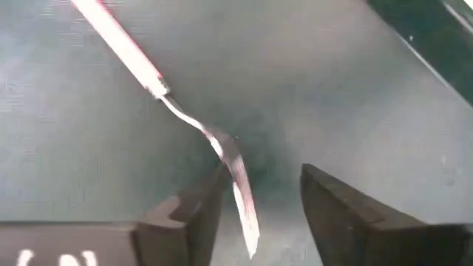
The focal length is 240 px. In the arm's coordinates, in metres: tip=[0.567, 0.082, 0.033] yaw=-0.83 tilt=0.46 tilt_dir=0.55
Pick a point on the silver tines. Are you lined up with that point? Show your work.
Silver tines: pixel (238, 171)
Spot straight below the gripper: (255, 172)
Offset right in the picture ~ -0.009 m
Offset up in the picture ~ 0.001 m
Picture right, in the arm's axes = (cos(yaw), sin(yaw)) = (cos(-0.83), sin(-0.83)) = (0.675, -0.738)
Picture up, in the arm's axes = (-sin(yaw), cos(yaw)) = (0.738, 0.675)
Move = offset right * picture right + offset up * picture up = -0.009 * (0.675, -0.738) + 0.001 * (0.738, 0.675) = (-0.005, 0.007) m
New position = tip + move = (0.567, 0.082) + (-0.005, 0.007) = (0.562, 0.089) m
Distance to move = sqrt((-0.005)**2 + 0.007**2) = 0.009 m
Lined up (within 0.02 m)? 0.009 < 0.02, so yes
